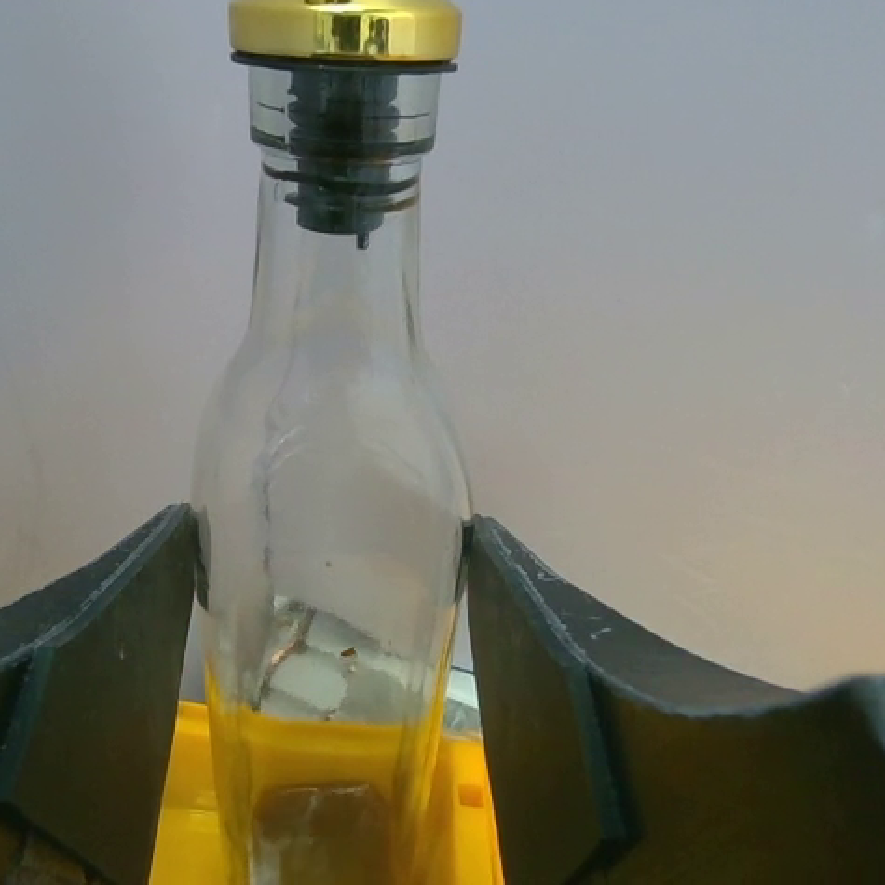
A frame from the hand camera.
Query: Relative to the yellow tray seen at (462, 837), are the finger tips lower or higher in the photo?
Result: In the photo, the finger tips appear higher than the yellow tray seen at (462, 837).
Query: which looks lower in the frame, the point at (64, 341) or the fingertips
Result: The fingertips are lower in the frame.
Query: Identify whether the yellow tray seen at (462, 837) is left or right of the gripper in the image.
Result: The lateral correction needed for the yellow tray seen at (462, 837) is to the right.
